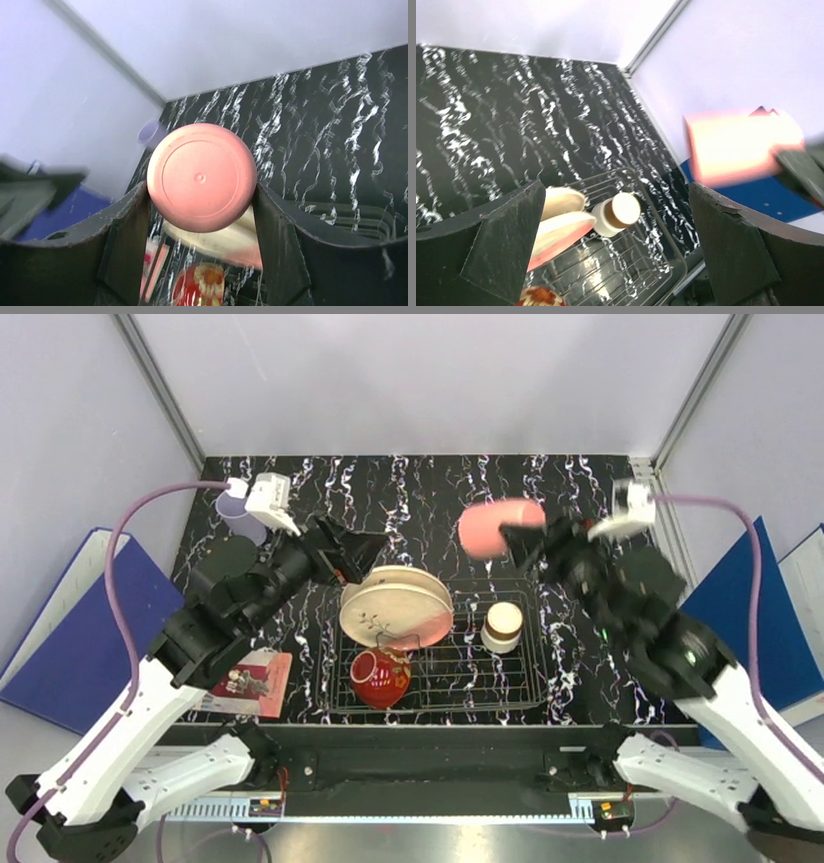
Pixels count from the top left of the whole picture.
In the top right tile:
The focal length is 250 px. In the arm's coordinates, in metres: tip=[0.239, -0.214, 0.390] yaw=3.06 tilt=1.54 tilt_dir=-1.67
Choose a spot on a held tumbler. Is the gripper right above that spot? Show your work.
Held tumbler: at (741, 146)
Where the gripper would land: (496, 287)
Offset right in the image ≈ 0.137 m
Offset up in the image ≈ 0.083 m
Image right, in the arm's axes = (cos(yaw), sin(yaw)) = (cos(3.06), sin(3.06)) = (-0.997, 0.082)
Image up, in the arm's axes = (-sin(yaw), cos(yaw)) = (-0.082, -0.997)
Move = offset right × image right + offset up × image up = 0.137 × (-0.997, 0.082) + 0.083 × (-0.082, -0.997) = (-0.143, -0.072) m
Target = tip + move = (0.239, -0.214) + (-0.143, -0.072) = (0.096, -0.286) m
Distance to move = √((-0.143)² + (-0.072)²) = 0.160 m
Lined up (within 0.02 m)? 0.160 ≥ 0.02, so no
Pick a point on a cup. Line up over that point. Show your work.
Cup: at (617, 214)
Where the gripper would land: (496, 287)
Offset right in the image ≈ 0.161 m
Offset up in the image ≈ 0.127 m
Image right, in the arm's axes = (cos(yaw), sin(yaw)) = (cos(3.06), sin(3.06)) = (-0.997, 0.082)
Image up, in the arm's axes = (-sin(yaw), cos(yaw)) = (-0.082, -0.997)
Move = offset right × image right + offset up × image up = 0.161 × (-0.997, 0.082) + 0.127 × (-0.082, -0.997) = (-0.171, -0.113) m
Target = tip + move = (0.239, -0.214) + (-0.171, -0.113) = (0.068, -0.327) m
Distance to move = √((-0.171)² + (-0.113)²) = 0.205 m
Lined up before the move (within 0.02 m)? 0.205 ≥ 0.02, so no
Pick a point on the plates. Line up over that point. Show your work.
Plates: at (559, 219)
Where the gripper would land: (496, 287)
Offset right in the image ≈ 0.021 m
Offset up in the image ≈ 0.046 m
Image right, in the arm's axes = (cos(yaw), sin(yaw)) = (cos(3.06), sin(3.06)) = (-0.997, 0.082)
Image up, in the arm's axes = (-sin(yaw), cos(yaw)) = (-0.082, -0.997)
Move = offset right × image right + offset up × image up = 0.021 × (-0.997, 0.082) + 0.046 × (-0.082, -0.997) = (-0.025, -0.044) m
Target = tip + move = (0.239, -0.214) + (-0.025, -0.044) = (0.214, -0.258) m
Distance to move = √((-0.025)² + (-0.044)²) = 0.051 m
Lined up before the move (within 0.02 m)? 0.051 ≥ 0.02, so no
